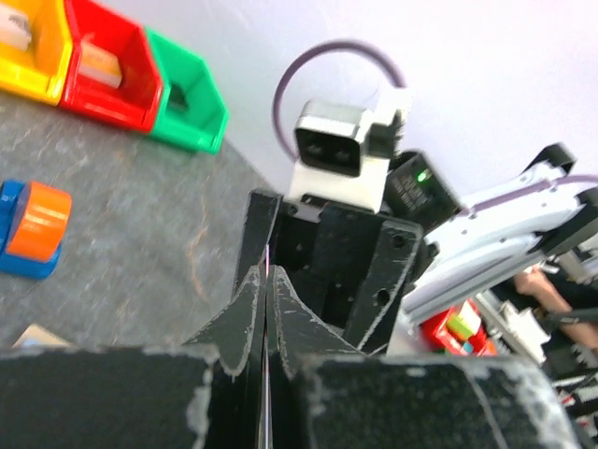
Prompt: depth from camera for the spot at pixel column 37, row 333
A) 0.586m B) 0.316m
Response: B)

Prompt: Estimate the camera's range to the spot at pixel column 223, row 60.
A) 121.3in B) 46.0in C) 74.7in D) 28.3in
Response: D)

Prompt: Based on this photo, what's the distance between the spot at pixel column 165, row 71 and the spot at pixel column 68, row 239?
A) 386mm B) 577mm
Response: A)

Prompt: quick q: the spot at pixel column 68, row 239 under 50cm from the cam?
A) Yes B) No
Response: A)

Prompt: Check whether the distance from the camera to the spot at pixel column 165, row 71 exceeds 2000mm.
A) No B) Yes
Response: A)

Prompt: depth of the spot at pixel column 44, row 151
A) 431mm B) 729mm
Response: A)

